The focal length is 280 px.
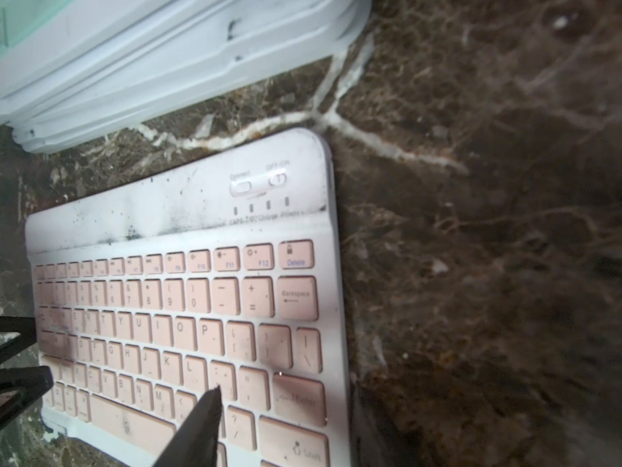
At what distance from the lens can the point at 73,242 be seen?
163 mm

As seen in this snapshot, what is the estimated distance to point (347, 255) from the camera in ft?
0.32

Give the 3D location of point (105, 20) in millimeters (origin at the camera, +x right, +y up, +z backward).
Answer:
(-68, 65, -88)

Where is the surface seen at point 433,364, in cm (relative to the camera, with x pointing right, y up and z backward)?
(3.6, -3.6, -8.7)

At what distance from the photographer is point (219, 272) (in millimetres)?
111

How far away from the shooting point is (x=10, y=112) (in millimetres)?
140

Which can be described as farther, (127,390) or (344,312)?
(127,390)

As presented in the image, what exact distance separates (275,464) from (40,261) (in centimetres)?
20.9

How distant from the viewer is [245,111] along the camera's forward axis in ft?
0.38

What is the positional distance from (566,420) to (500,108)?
74 mm

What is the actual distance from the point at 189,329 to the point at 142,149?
93mm

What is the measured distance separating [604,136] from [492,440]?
76 millimetres

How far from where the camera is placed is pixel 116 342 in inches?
5.64

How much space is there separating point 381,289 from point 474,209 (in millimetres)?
33

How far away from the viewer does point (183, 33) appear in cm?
9.0

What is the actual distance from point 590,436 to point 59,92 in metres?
0.22

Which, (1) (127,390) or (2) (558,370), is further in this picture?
(1) (127,390)

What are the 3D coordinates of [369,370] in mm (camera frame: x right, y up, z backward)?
(19, -42, -95)

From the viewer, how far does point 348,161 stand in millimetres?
97

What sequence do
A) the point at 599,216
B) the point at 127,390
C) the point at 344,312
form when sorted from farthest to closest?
the point at 127,390
the point at 344,312
the point at 599,216

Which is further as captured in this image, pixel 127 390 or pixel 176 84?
pixel 127 390

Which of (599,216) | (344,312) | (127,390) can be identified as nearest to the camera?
(599,216)

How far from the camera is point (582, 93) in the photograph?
0.07m
